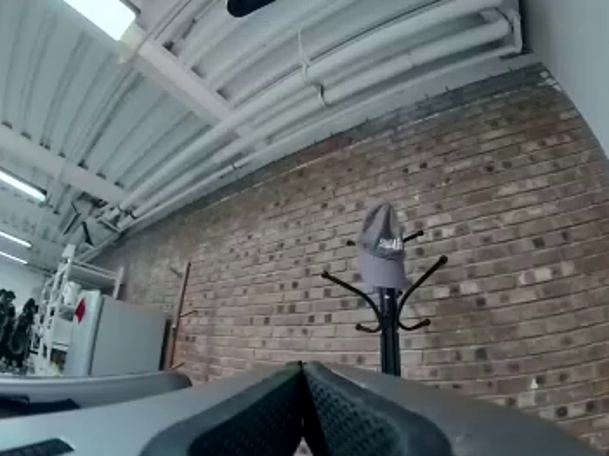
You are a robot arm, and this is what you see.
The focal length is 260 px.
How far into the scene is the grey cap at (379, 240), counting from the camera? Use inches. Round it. 25 inches
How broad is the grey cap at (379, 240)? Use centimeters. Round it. 11 centimeters
